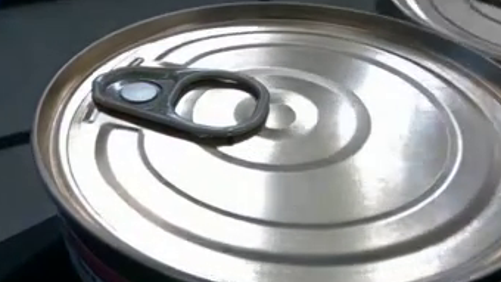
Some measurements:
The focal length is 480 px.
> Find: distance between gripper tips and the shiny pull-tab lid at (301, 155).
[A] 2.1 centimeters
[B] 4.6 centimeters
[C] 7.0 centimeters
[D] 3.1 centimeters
D
